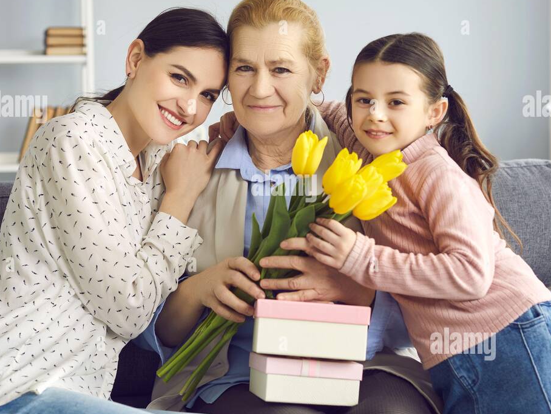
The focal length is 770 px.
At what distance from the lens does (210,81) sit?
1.46 m

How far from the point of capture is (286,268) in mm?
1312

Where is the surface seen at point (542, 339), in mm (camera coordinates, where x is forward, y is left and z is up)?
(1251, -436, -216)

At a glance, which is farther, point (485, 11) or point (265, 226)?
point (485, 11)

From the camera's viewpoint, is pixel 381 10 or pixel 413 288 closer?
pixel 413 288

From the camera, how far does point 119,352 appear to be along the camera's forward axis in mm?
1457

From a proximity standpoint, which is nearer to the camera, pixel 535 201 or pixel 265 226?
pixel 265 226

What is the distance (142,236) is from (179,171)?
15 cm

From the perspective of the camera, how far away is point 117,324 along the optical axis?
52.6 inches

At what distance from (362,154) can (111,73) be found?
96.5 inches

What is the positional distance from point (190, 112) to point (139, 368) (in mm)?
552

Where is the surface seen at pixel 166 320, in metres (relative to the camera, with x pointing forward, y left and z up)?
(1.47, 0.21, -0.22)

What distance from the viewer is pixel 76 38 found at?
11.4 ft

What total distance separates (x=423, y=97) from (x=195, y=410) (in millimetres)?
713

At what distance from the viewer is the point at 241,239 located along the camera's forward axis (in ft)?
4.92

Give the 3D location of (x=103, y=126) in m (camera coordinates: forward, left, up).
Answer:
(1.41, 0.31, 0.15)

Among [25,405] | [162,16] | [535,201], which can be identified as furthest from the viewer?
[535,201]

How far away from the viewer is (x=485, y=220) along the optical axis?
130 centimetres

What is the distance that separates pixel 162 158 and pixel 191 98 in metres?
0.17

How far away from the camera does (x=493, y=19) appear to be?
3.89m

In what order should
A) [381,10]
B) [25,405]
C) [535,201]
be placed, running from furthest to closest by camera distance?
1. [381,10]
2. [535,201]
3. [25,405]

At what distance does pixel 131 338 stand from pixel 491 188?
0.75 metres

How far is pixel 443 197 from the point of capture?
1278mm
